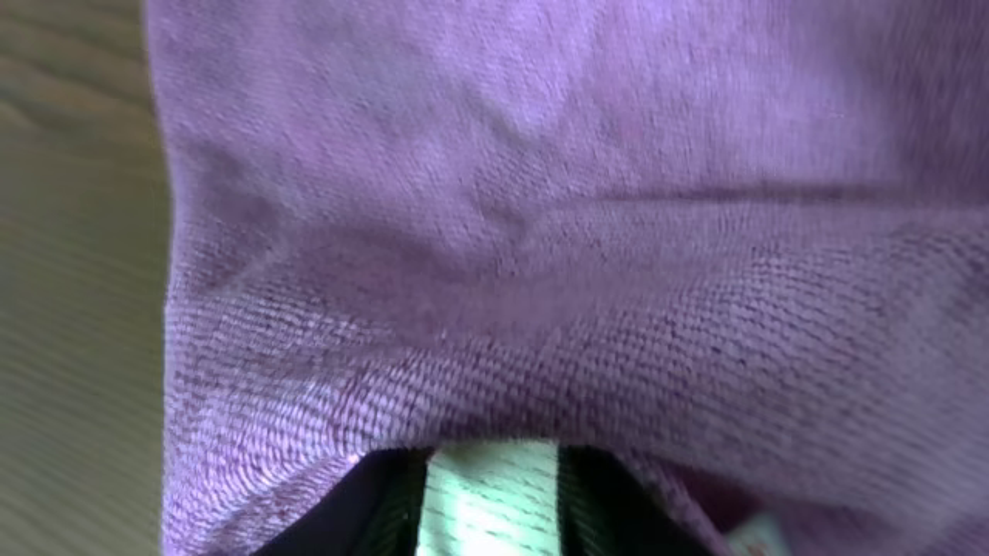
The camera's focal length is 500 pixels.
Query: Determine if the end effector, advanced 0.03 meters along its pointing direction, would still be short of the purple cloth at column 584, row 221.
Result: yes
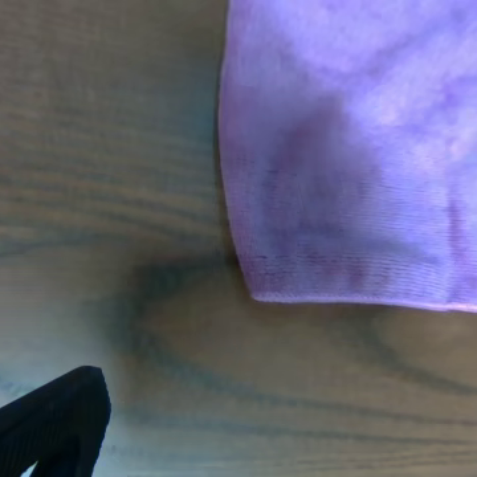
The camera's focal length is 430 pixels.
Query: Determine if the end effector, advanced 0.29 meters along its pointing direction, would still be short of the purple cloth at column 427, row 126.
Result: no
